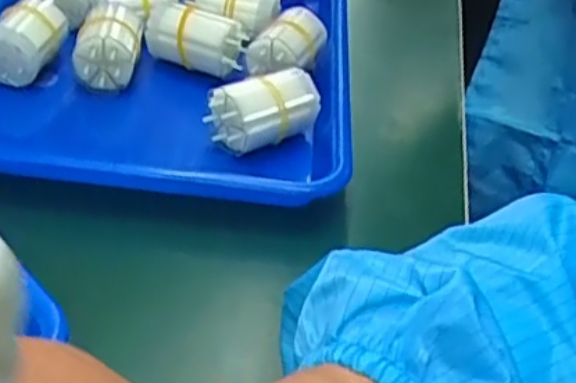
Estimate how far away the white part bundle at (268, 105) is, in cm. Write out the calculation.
Opposite edges: (203, 121), (316, 87)
True span ≈ 6.8 cm
Apparent span = √((316 − 203)² + (121 − 87)²) = 118 px
Focal length ≈ 780 px
Distance = focal length × true span / apparent span = 780 × 6.8 / 118 = 44.9 cm
